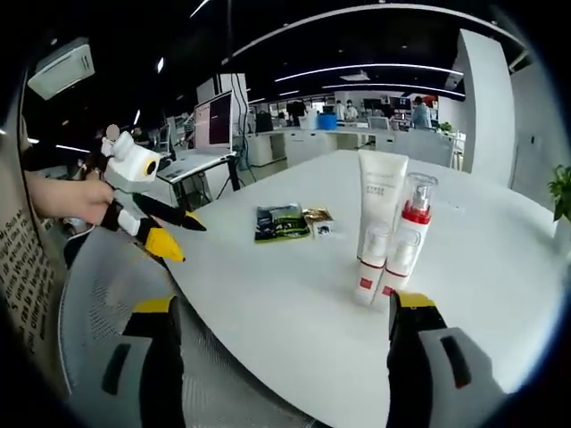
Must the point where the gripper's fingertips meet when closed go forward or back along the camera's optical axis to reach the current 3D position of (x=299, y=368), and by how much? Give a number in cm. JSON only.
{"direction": "forward", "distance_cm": 2.7}

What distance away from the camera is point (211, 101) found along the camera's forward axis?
0.63 meters

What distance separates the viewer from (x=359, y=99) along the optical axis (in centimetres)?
421.1

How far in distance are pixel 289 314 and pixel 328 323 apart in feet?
0.18

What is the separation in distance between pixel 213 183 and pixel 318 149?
1571 mm

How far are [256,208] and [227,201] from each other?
0.13 meters

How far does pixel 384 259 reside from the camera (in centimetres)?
17.2

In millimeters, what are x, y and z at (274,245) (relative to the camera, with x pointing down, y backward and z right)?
(65, -366, -20)

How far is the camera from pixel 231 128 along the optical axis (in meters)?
0.59

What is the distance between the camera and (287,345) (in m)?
0.18

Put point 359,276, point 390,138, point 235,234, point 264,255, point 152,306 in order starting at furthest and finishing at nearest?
point 390,138, point 235,234, point 264,255, point 359,276, point 152,306

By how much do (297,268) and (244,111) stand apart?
4.20 meters

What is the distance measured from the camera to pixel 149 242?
167 millimetres

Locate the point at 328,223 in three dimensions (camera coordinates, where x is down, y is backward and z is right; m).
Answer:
(0.023, -0.411, 0.099)

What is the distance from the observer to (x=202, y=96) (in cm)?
345.2

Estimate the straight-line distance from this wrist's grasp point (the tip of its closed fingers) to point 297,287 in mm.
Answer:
150

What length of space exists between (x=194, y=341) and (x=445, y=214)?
0.61 m

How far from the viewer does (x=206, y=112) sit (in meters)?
0.67

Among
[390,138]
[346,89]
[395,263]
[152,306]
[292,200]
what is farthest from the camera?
[346,89]

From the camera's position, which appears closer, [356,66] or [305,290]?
[305,290]

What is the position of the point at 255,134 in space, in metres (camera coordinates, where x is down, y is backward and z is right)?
(-1.534, -3.403, -0.560)

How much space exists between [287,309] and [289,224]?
218mm

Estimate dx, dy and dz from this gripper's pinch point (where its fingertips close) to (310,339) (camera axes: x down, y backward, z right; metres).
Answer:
(0.097, -0.060, 0.021)

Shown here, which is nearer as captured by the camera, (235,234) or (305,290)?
(305,290)

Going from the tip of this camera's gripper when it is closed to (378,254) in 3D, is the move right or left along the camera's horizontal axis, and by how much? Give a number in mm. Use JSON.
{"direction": "right", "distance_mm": 86}

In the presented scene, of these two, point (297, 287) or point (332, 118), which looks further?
point (332, 118)

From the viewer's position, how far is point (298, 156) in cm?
294.7
